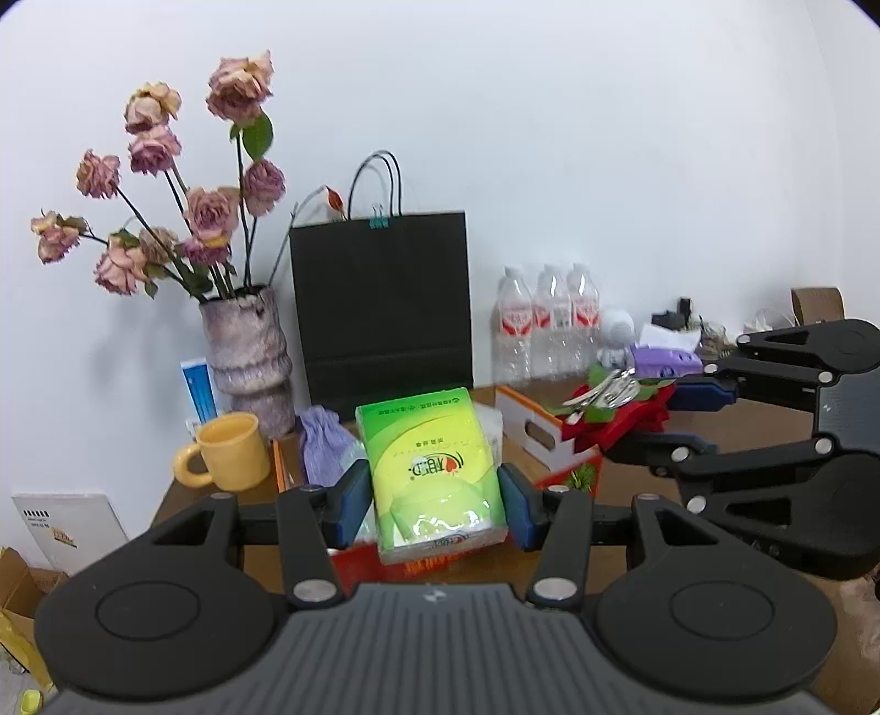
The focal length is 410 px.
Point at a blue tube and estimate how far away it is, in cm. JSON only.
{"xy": [193, 368], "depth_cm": 58.1}
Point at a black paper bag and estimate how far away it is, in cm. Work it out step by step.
Pixel: (383, 291)
Edge pixels: (298, 325), (469, 307)
Apparent span = sqrt((469 - 298)**2 + (325 - 307)**2) = 172 px
True span ~ 25.0 cm
Distance = focal length * true span / apparent span = 410 * 25.0 / 172 = 59.6 cm
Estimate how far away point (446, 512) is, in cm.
13.5
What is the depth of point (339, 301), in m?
0.570
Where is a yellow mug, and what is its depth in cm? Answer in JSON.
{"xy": [230, 445], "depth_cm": 47.9}
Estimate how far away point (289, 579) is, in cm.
6.2
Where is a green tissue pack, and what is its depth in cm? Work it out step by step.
Pixel: (429, 452)
Edge pixels: (372, 485), (492, 464)
Apparent span = sqrt((492 - 372)**2 + (485 - 464)**2) = 122 px
True span ~ 4.4 cm
Distance = focal length * true span / apparent span = 410 * 4.4 / 122 = 14.8 cm
